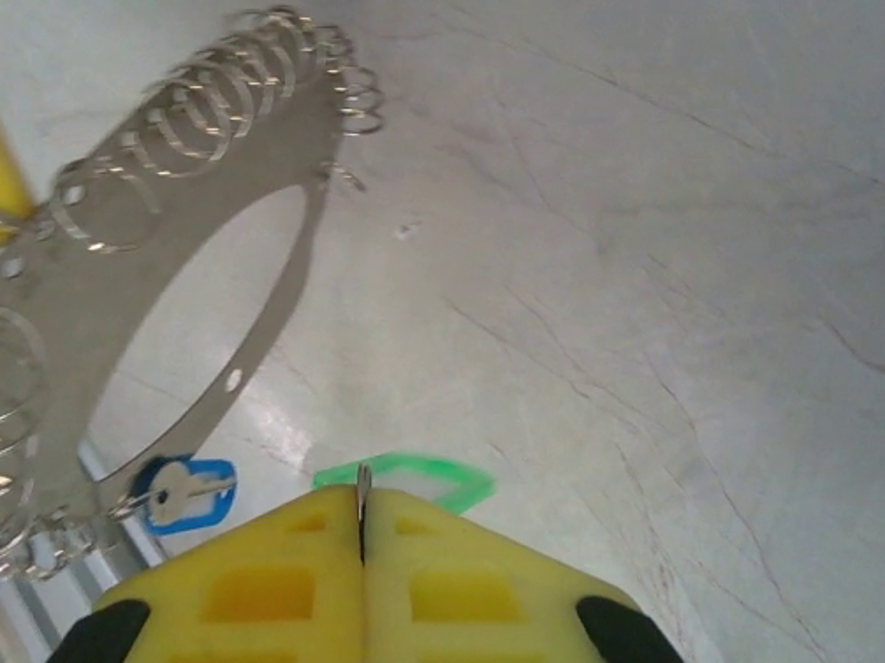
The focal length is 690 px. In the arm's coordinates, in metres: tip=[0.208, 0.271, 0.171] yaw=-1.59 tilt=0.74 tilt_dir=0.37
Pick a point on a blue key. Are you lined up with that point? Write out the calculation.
Blue key: pixel (187, 493)
Going straight down, the gripper lands at: (511, 457)
Error right in the image ≈ -0.090 m
Error up in the image ≈ -0.007 m
Image right, in the arm's axes = (cos(yaw), sin(yaw)) = (cos(-1.59), sin(-1.59)) = (-0.019, -1.000)
Image up, in the arm's axes = (-sin(yaw), cos(yaw)) = (1.000, -0.019)
Move = error right × image right + error up × image up = -0.090 × (-0.019, -1.000) + (-0.007) × (1.000, -0.019) = (-0.005, 0.090) m
New position = tip + move = (0.208, 0.271) + (-0.005, 0.090) = (0.203, 0.361) m
Distance to move = √((-0.005)² + 0.090²) = 0.090 m
Lined up (within 0.02 m)? 0.090 ≥ 0.02, so no
